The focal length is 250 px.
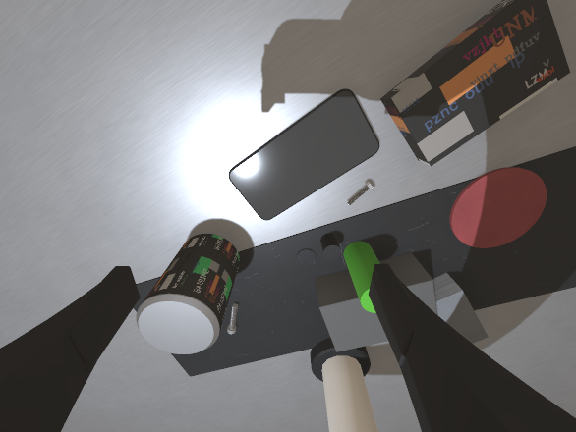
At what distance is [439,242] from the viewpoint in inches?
12.11

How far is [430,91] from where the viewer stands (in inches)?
8.38

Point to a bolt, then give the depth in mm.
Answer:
(362, 191), 274 mm

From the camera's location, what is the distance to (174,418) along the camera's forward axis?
1.587ft

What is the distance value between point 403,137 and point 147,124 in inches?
10.39

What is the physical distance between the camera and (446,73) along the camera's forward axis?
0.207 meters

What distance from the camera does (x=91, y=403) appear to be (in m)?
0.462

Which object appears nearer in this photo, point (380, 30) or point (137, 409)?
point (380, 30)

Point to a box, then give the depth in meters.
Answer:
[480, 76], 0.208 meters

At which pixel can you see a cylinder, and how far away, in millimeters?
[361, 270], 261 millimeters

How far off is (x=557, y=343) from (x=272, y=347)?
435 mm

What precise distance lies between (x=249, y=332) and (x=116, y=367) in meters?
0.249

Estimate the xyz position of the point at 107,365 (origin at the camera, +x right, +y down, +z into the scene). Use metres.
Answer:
(-0.306, 0.253, 0.414)

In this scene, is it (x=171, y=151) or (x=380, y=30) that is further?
(x=171, y=151)

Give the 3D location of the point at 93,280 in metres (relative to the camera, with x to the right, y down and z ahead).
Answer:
(-0.269, 0.089, 0.335)

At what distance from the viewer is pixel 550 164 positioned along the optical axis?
0.874ft

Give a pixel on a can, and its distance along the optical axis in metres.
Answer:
(191,297), 0.207 metres

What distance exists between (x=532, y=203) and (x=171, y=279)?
15.34 inches

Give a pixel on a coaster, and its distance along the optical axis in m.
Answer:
(497, 207), 0.283 m

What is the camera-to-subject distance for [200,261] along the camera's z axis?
9.72 inches

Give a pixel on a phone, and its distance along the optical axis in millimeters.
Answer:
(306, 156), 255 millimeters

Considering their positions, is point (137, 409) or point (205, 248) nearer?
point (205, 248)

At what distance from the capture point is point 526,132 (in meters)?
0.254
